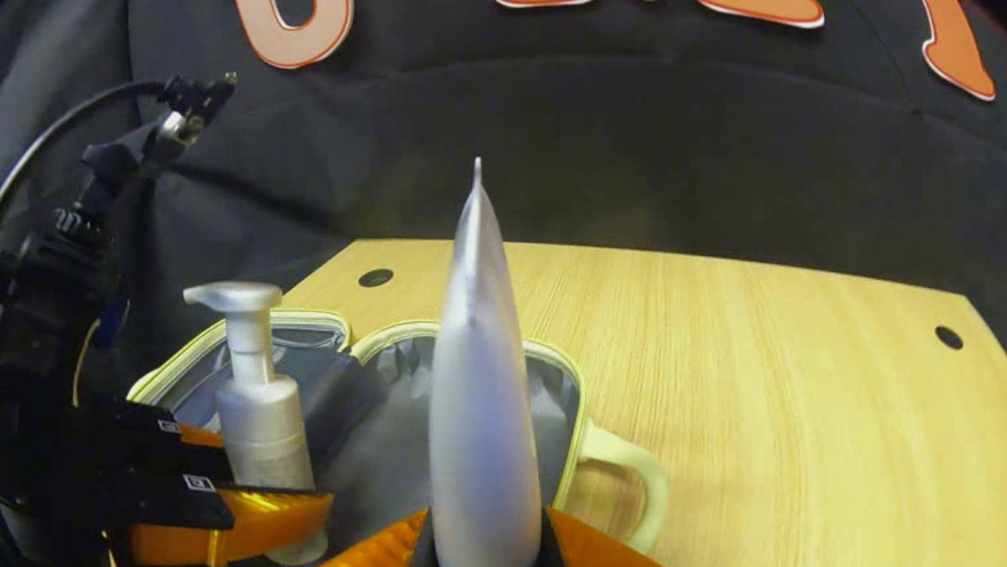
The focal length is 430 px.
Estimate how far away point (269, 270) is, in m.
0.743
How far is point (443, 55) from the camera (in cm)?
41.5
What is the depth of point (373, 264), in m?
0.662
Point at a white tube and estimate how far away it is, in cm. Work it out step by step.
Pixel: (484, 477)
Edge pixels: (431, 389), (525, 384)
Size in pixels = √((525 - 431)² + (389 - 384)²) = 94 px
True size ≈ 2.5 cm
Distance = focal length × true size / size in pixels = 430 × 2.5 / 94 = 11.4 cm
